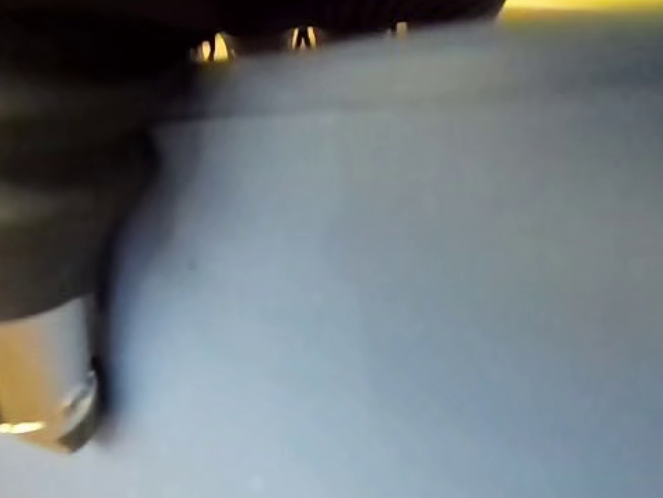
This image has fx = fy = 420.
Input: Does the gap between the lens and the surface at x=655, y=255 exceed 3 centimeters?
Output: Yes
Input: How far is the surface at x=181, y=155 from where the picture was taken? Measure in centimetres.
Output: 6.9 centimeters
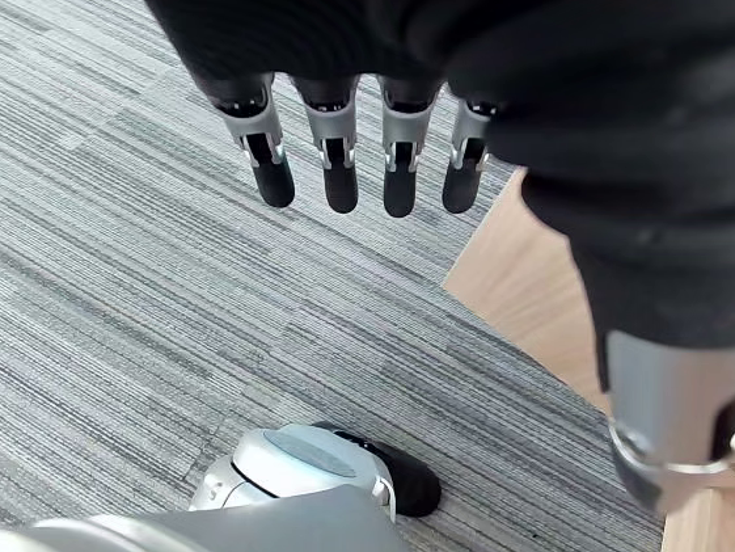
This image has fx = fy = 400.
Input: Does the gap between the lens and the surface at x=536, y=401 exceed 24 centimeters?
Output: Yes
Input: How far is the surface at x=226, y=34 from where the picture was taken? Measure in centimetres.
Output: 6.6 centimeters
